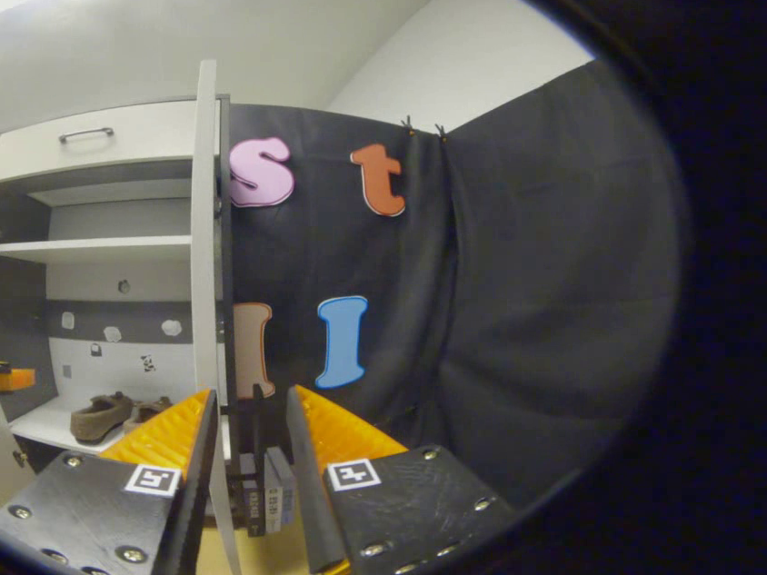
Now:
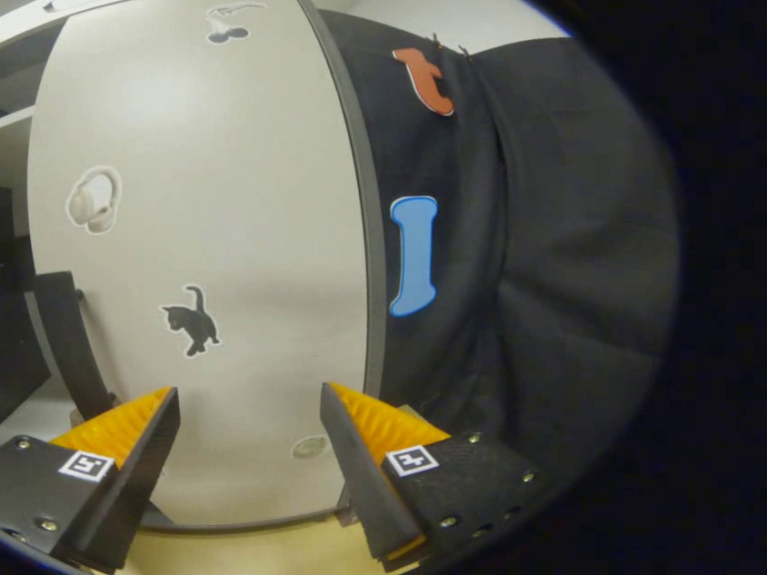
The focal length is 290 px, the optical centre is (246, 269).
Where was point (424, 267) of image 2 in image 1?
[351, 352]
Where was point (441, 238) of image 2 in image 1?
[371, 328]
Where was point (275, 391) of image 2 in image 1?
hidden
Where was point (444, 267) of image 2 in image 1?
[374, 352]
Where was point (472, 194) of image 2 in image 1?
[409, 288]
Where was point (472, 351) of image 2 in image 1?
[409, 423]
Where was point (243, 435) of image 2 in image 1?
hidden
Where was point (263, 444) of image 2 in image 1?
hidden
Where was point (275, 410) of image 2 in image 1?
hidden
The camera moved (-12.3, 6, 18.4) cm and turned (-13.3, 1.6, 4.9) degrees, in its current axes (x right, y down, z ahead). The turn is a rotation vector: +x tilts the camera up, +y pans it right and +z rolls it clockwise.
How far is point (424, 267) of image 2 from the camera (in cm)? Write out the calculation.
Same point in image 1: (351, 352)
Lens distortion: too large to triangulate
Depth: about 55.1 cm
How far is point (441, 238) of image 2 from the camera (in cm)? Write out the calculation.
Same point in image 1: (371, 328)
Lens distortion: too large to triangulate
Depth: about 54.5 cm
